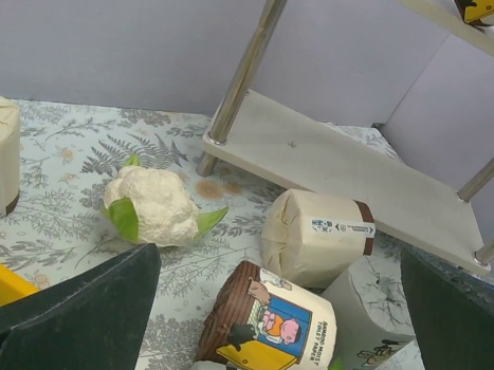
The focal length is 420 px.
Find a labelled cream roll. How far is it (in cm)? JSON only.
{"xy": [315, 234], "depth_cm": 48.8}
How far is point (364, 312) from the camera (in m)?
0.42
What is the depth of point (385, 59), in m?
0.87
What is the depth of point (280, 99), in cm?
82.4
